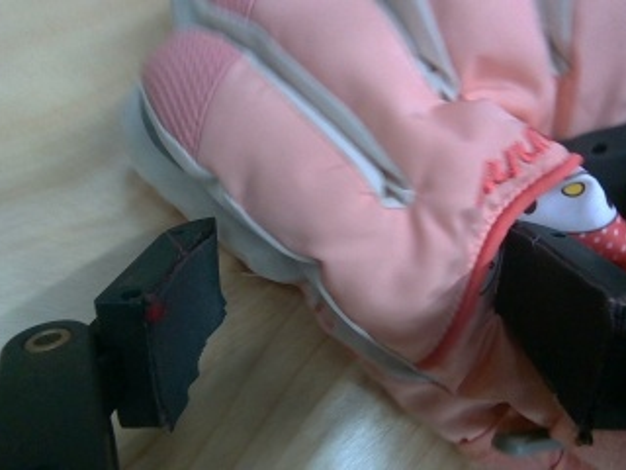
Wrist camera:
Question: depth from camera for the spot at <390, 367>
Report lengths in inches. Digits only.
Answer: 3.6

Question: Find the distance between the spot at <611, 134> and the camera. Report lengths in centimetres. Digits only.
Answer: 8.2

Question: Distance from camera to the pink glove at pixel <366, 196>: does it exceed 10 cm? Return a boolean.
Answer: False

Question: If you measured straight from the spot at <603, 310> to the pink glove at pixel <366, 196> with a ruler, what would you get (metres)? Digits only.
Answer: 0.041

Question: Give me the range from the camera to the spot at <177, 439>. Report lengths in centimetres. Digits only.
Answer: 9.8

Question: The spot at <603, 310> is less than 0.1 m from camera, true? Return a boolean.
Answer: True

